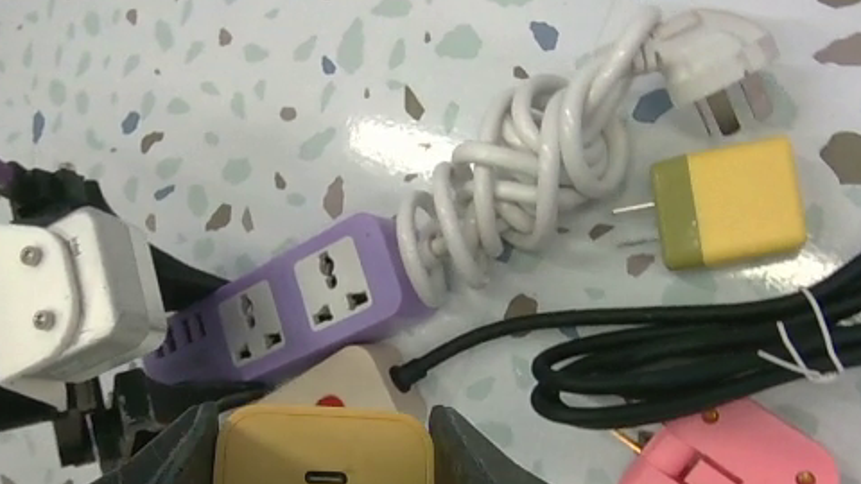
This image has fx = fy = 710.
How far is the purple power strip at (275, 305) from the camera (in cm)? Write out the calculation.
Actual span ~ 5.3 cm
Edges: (257, 269), (305, 367)
Span in the image = sqrt((305 - 257)**2 + (367 - 269)**2) = 109 px
Distance = focal length * actual span / span in the image = 710 * 5.3 / 109 = 34.5 cm
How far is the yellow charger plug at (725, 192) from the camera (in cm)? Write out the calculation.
Actual span ~ 3.8 cm
Edges: (717, 150), (738, 260)
Span in the image = sqrt((738 - 717)**2 + (260 - 150)**2) = 112 px
Distance = focal length * actual span / span in the image = 710 * 3.8 / 112 = 24.1 cm
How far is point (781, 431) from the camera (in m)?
0.245
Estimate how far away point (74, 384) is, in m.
0.246
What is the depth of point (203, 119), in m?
0.400
